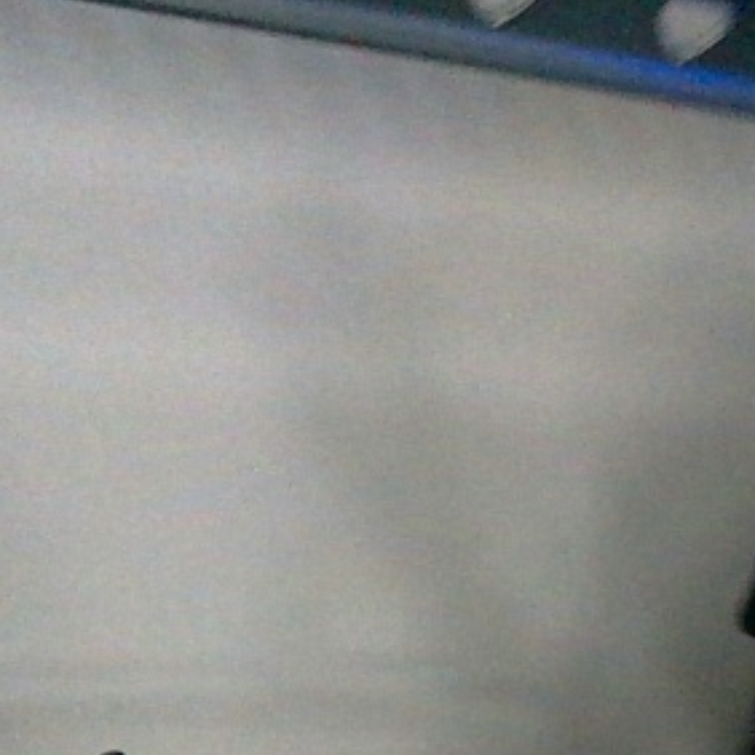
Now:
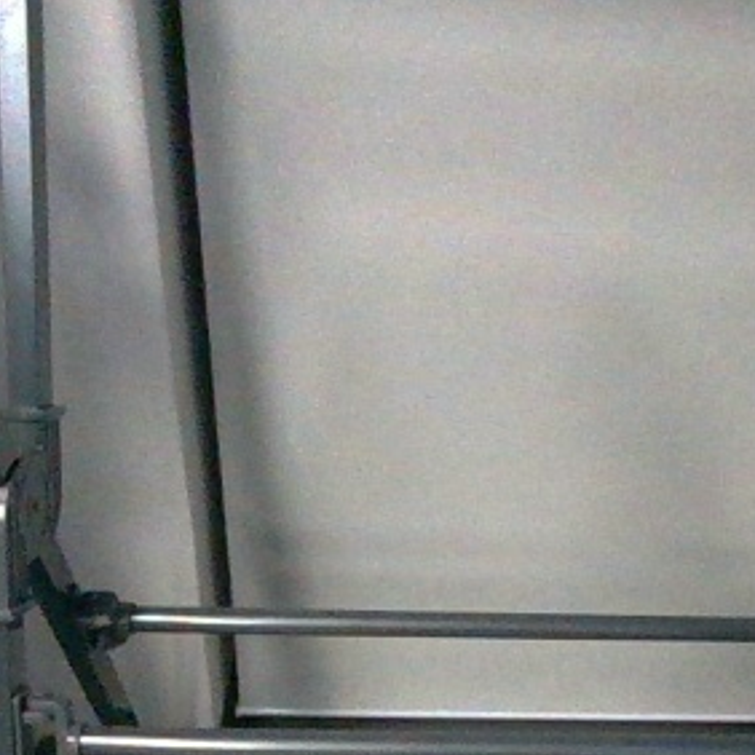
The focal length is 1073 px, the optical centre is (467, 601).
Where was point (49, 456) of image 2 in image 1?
out of view
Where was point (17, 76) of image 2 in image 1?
out of view
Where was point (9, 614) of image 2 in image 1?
out of view
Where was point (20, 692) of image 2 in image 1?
out of view
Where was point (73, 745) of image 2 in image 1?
out of view
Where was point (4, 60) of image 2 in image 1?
out of view
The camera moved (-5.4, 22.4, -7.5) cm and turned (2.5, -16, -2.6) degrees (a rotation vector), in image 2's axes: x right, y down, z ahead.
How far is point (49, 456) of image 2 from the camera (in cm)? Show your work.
In image 1: out of view, so can't triangulate
Estimated depth ≈ 96.8 cm
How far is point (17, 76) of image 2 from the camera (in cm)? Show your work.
In image 1: out of view, so can't triangulate
Estimated depth ≈ 80.0 cm
